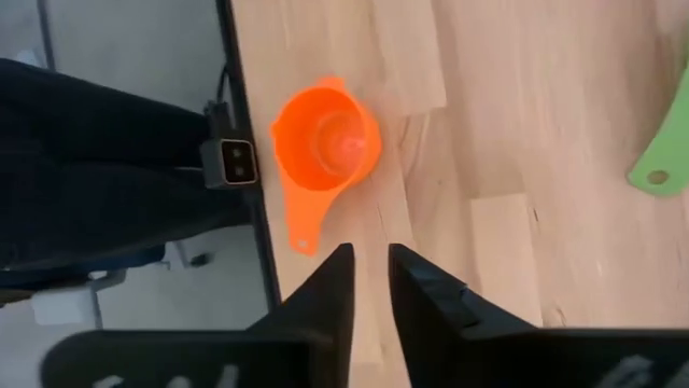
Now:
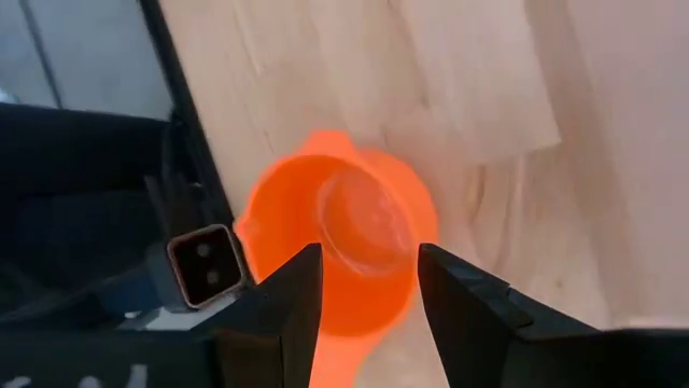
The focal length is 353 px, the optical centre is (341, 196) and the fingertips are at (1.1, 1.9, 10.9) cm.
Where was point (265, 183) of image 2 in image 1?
[292, 102]
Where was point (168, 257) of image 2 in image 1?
[216, 150]
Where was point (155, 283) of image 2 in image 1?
[203, 164]
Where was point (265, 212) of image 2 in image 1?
[289, 120]
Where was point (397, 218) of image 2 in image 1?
[360, 139]
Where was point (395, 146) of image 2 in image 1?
[366, 99]
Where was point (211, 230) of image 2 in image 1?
[242, 142]
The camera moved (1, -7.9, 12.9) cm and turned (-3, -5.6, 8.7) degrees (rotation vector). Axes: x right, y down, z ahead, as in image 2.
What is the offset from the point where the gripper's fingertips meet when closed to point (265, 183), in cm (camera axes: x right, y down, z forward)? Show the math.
Match in image 1: (292, 102)
Lens distortion: small
Without the rotation = (292, 102) rotated by (3, 5.6, -8.7) degrees = (311, 89)
Disparity in y = 89 − 183 = -94 px
Pixels from centre = 89 − 196 = -107 px
Depth = (focal length × move down − pixels from centre × move ahead) ÷ disparity = (353 × (-7.9) − (-107) × 12.9) ÷ (-94) = (-2788.7 − (-1380.3)) ÷ (-94) = -1408.4 ÷ (-94) = 15.0 cm
Right of the camera = (x − centre x) × depth ÷ focal length = (265 − 341) × 15.0 ÷ 353 = -3.2 cm
Down from the camera = (y − centre y) × depth ÷ focal length = (183 − 196) × 15.0 ÷ 353 = -0.6 cm
Offset = (right, down, depth) − fingertips = (-3.2, -0.6, 15.0) − (1.1, 1.9, 10.9) = (-4.3, -2.5, 4.1) cm
Would closing now pinch that exact spot? no
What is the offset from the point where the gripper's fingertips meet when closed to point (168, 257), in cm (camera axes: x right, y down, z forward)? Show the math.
Match in image 1: (216, 150)
Lens distortion: small
Without the rotation = (216, 150) rotated by (3, 5.6, -8.7) degrees = (246, 149)
Disparity in y = 149 − 257 = -108 px
Pixels from centre = 149 − 196 = -47 px
Depth = (focal length × move down − pixels from centre × move ahead) ÷ disparity = (353 × (-7.9) − (-47) × 12.9) ÷ (-108) = (-2788.7 − (-606.3)) ÷ (-108) = -2182.4 ÷ (-108) = 20.2 cm
Right of the camera = (x − centre x) × depth ÷ focal length = (168 − 341) × 20.2 ÷ 353 = -9.9 cm
Down from the camera = (y − centre y) × depth ÷ focal length = (257 − 196) × 20.2 ÷ 353 = 3.5 cm
Offset = (right, down, depth) − fingertips = (-9.9, 3.5, 20.2) − (1.1, 1.9, 10.9) = (-11.0, 1.6, 9.3) cm
Would closing now pinch that exact spot? no
